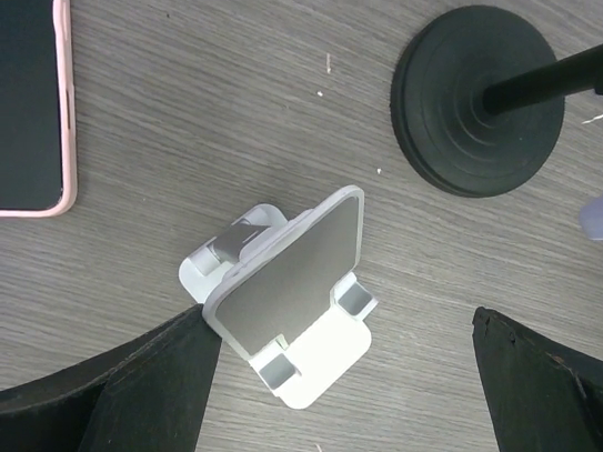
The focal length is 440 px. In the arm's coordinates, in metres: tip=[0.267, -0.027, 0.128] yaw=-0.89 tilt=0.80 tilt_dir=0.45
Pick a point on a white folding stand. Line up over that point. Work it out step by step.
White folding stand: at (307, 289)
Going straight down, the gripper lands at: (326, 294)
Offset right in the image ≈ -0.009 m
Offset up in the image ≈ 0.005 m
Image right, in the arm's axes = (cos(yaw), sin(yaw)) = (cos(-0.89), sin(-0.89)) = (0.629, -0.777)
Image up, in the arm's axes = (-sin(yaw), cos(yaw)) = (0.777, 0.629)
Move = offset right × image right + offset up × image up = -0.009 × (0.629, -0.777) + 0.005 × (0.777, 0.629) = (-0.002, 0.010) m
New position = tip + move = (0.267, -0.027) + (-0.002, 0.010) = (0.265, -0.017) m
Length of the move = √((-0.002)² + 0.010²) = 0.010 m
Lined up to begin with (within 0.02 m)? 0.010 < 0.02, so yes
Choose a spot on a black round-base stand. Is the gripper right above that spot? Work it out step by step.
Black round-base stand: at (474, 153)
Going straight down, the gripper lands at: (326, 294)
Offset right in the image ≈ 0.099 m
Offset up in the image ≈ 0.070 m
Image right, in the arm's axes = (cos(yaw), sin(yaw)) = (cos(-0.89), sin(-0.89)) = (0.629, -0.777)
Image up, in the arm's axes = (-sin(yaw), cos(yaw)) = (0.777, 0.629)
Move = offset right × image right + offset up × image up = 0.099 × (0.629, -0.777) + 0.070 × (0.777, 0.629) = (0.117, -0.033) m
New position = tip + move = (0.267, -0.027) + (0.117, -0.033) = (0.384, -0.060) m
Length of the move = √(0.117² + (-0.033)²) = 0.122 m
Lined up (within 0.02 m)? 0.122 ≥ 0.02, so no
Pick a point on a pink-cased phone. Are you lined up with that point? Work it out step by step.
Pink-cased phone: at (58, 17)
Going straight down, the gripper lands at: (326, 294)
Offset right in the image ≈ -0.116 m
Offset up in the image ≈ 0.126 m
Image right, in the arm's axes = (cos(yaw), sin(yaw)) = (cos(-0.89), sin(-0.89)) = (0.629, -0.777)
Image up, in the arm's axes = (-sin(yaw), cos(yaw)) = (0.777, 0.629)
Move = offset right × image right + offset up × image up = -0.116 × (0.629, -0.777) + 0.126 × (0.777, 0.629) = (0.025, 0.169) m
New position = tip + move = (0.267, -0.027) + (0.025, 0.169) = (0.292, 0.142) m
Length of the move = √(0.025² + 0.169²) = 0.171 m
Lined up (within 0.02 m)? 0.171 ≥ 0.02, so no
